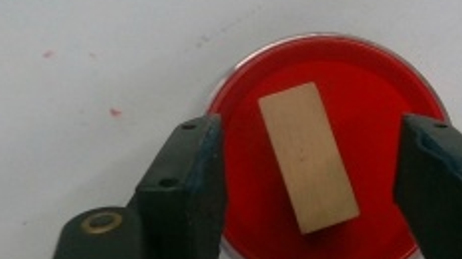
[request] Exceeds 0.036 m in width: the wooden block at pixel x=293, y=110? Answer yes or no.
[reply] No.
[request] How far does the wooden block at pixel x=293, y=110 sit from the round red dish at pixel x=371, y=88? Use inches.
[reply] 1.5
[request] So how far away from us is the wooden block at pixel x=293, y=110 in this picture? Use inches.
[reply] 4.2
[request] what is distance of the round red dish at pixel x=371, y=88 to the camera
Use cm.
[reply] 13.4
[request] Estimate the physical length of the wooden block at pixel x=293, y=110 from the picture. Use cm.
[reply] 3.5
